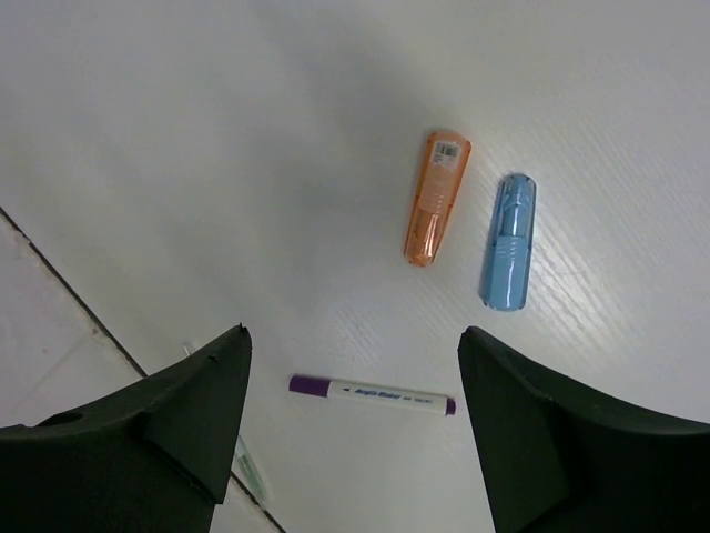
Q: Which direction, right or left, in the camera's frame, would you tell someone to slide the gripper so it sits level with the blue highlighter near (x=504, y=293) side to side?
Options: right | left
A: right
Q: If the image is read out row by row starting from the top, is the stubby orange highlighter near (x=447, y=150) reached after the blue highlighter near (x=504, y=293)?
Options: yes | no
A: no
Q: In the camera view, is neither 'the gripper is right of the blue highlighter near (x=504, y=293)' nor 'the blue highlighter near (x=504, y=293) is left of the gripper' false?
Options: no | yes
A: no
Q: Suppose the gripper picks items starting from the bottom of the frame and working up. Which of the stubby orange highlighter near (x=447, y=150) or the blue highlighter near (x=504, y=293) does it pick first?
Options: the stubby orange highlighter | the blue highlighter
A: the blue highlighter
